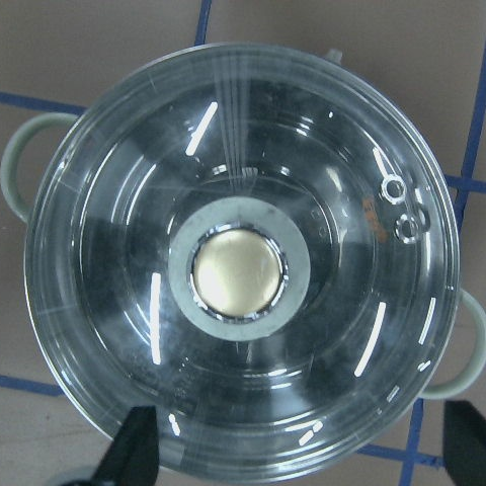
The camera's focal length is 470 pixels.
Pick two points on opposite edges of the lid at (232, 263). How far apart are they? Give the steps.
Physical size ≈ 24.1 cm
Endpoints: (25, 263), (458, 263)
Size in the image = 458 - 25 = 433 px
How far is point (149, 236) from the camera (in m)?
0.32
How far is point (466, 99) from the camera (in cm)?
39.3
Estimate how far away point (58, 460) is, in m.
0.41
